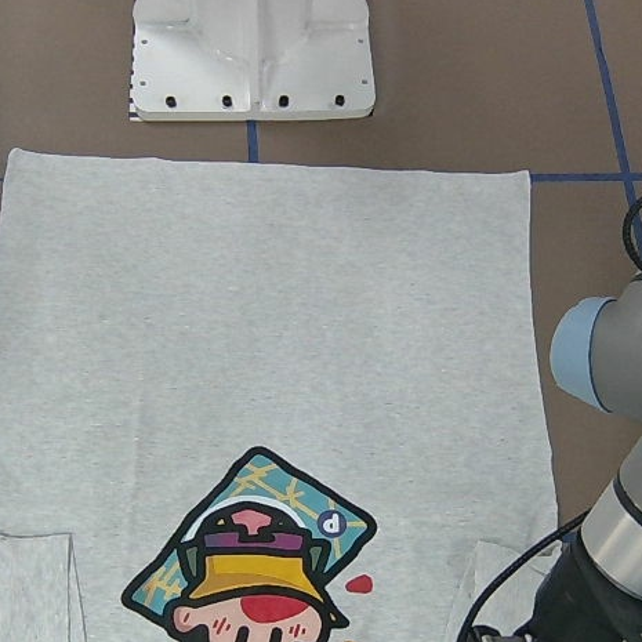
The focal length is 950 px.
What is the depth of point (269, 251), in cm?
96.1
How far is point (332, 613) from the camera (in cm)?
81.1
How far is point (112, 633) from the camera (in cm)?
79.6
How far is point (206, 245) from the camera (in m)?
0.960
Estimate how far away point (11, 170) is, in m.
0.985
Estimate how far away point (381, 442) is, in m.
0.879
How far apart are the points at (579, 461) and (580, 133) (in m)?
0.396
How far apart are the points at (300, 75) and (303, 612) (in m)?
0.593
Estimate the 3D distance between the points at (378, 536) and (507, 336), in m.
0.245
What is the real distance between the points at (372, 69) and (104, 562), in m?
0.616
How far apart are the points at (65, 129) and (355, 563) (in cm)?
56.2
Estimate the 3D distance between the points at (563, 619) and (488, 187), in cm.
57.7
